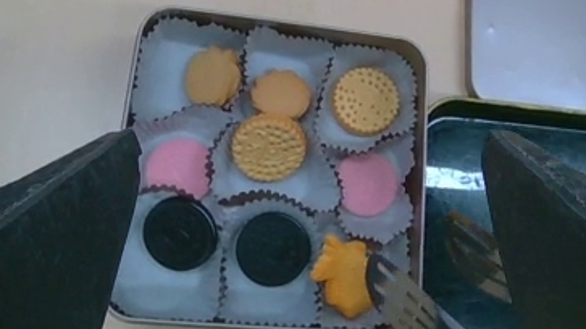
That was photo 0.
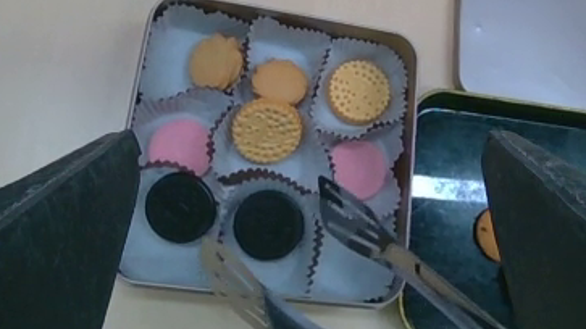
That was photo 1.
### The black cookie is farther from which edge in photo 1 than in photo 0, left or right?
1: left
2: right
2

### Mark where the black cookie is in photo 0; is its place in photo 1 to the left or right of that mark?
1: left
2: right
1

